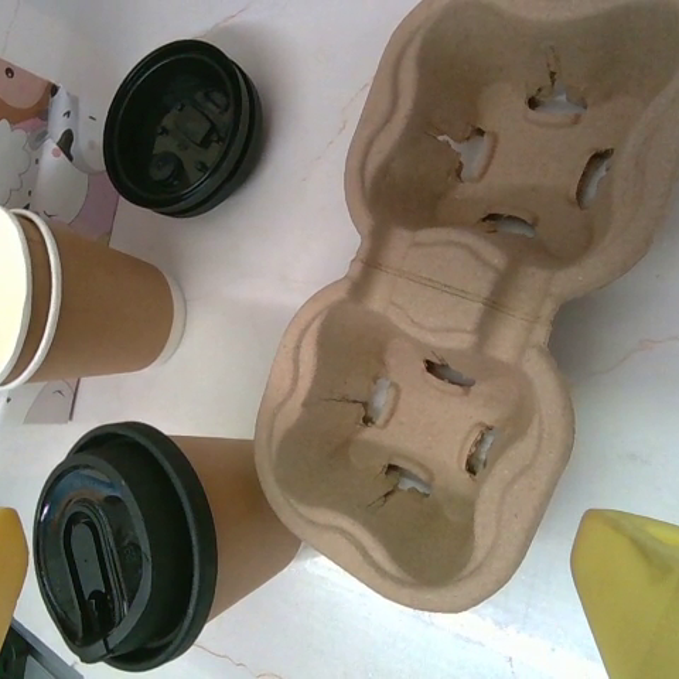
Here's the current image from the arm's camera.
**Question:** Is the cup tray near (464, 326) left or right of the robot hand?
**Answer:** right

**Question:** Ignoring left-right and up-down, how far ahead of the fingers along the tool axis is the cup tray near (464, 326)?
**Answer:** 0.09 metres

